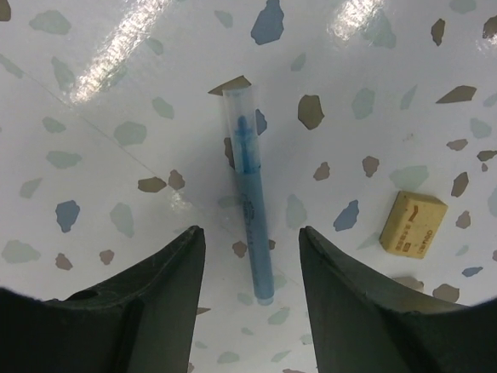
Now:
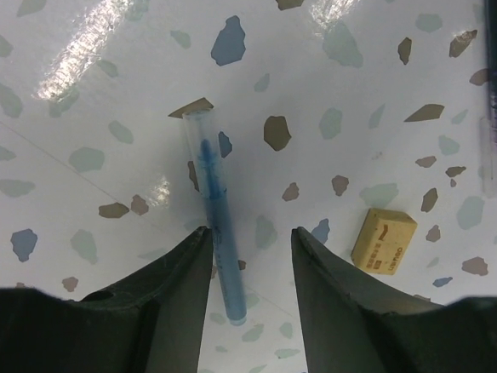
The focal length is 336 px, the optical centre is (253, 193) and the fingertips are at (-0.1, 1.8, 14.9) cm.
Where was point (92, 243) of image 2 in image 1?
[129, 216]
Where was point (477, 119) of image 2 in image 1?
out of view
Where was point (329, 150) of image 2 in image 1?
[361, 130]
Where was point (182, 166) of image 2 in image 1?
[219, 142]
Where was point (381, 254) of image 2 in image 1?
[411, 236]
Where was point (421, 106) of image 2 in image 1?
[453, 88]
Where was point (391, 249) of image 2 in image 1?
[421, 231]
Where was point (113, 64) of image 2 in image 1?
[160, 42]
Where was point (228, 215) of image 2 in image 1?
[261, 191]
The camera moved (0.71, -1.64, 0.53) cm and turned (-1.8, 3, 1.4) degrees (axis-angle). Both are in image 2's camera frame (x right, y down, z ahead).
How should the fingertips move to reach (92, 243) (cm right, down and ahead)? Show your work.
Same point in image 1: (129, 216)
Lens distortion: small
Corrected for the turn = (129, 216) rotated by (1.8, -3, -1.4) degrees = (109, 209)
Disparity in y = 209 - 243 = -34 px
Pixels from centre = 209 - 193 = 16 px
Depth = (focal length · move down - pixels from centre · move ahead) / disparity = (336 · (-1.64) - 16 · 0.53) / (-34) = (-551.04 - 8.48) / (-34) = -559.52 / (-34) = 16.5 cm
Right of the camera = (x - centre x) · depth / focal length = (92 - 253) · 16.5 / 336 = -7.9 cm
Down from the camera = (y - centre y) · depth / focal length = (243 - 193) · 16.5 / 336 = 2.5 cm
Offset = (right, down, depth) - fingertips = (-7.9, 2.5, 16.5) - (-0.1, 1.8, 14.9) = (-7.8, 0.7, 1.6) cm
Between the fingers? no
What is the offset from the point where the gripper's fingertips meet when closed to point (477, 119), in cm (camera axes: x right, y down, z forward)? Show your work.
Same point in image 1: out of view, so can't triangulate
Depth ≈ 15.8 cm
Right of the camera ≈ 10.7 cm
Down from the camera ≈ -3.5 cm
Offset = (right, down, depth) - fingertips = (10.7, -3.5, 15.8) - (-0.1, 1.8, 14.9) = (10.8, -5.3, 0.9) cm
Between the fingers? no
